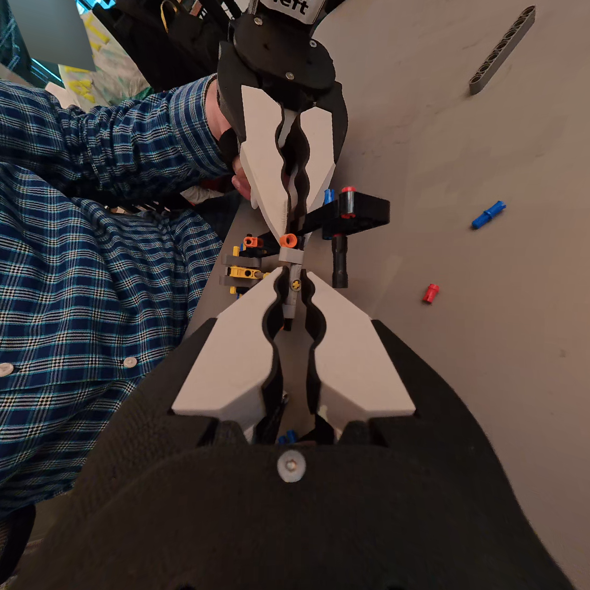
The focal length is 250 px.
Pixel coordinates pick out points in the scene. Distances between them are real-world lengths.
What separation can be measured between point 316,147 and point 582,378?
17.6 cm

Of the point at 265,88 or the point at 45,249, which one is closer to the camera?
the point at 265,88

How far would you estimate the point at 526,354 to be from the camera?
0.11 meters

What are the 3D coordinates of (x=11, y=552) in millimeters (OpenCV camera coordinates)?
(-280, 254, 244)

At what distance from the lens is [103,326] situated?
8.59 inches

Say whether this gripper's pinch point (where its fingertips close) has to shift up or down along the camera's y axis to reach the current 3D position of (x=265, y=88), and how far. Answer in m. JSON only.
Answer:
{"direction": "up", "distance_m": 0.121}

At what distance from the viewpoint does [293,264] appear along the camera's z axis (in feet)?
0.47

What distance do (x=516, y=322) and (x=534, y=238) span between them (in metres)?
0.04

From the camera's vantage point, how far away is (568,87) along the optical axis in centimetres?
13.5

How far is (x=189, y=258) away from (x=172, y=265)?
2.8cm

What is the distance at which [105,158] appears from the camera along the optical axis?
292 mm

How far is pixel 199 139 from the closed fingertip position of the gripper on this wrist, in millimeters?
208

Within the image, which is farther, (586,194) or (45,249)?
(45,249)

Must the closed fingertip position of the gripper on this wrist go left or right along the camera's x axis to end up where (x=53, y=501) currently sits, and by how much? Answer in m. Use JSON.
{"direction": "left", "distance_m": 0.349}

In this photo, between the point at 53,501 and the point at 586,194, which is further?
the point at 53,501

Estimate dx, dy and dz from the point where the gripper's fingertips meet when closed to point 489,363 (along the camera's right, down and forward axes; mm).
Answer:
(89, 46, -39)

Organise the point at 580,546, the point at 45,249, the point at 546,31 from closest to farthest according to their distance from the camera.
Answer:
the point at 580,546 < the point at 546,31 < the point at 45,249

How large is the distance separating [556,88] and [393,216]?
104 mm

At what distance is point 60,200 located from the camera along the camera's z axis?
0.25 metres

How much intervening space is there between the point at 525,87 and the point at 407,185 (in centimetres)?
8.0

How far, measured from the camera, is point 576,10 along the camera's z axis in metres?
0.15

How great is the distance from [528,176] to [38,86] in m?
6.06

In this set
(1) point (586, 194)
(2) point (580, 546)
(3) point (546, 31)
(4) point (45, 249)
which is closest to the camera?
(2) point (580, 546)

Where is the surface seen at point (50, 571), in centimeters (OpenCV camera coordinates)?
(-3.9, 4.4, 4.0)

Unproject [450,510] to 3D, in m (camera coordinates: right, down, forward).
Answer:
(0.027, 0.038, 0.044)

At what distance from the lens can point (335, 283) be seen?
0.12 meters

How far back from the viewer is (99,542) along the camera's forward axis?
0.04m
